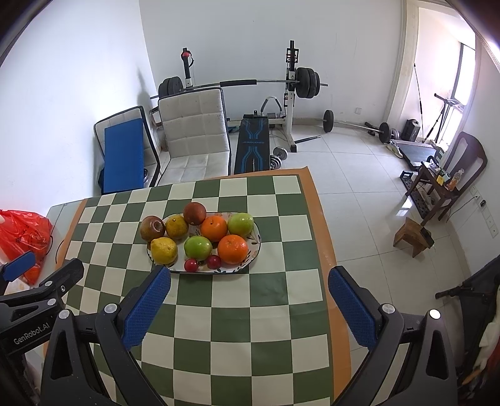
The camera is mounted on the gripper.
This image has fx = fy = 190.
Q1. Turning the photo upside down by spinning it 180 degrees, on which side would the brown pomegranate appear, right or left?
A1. Right

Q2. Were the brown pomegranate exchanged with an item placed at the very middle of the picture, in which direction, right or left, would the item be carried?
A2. Left

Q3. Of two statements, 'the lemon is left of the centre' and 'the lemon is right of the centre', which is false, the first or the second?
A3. The second

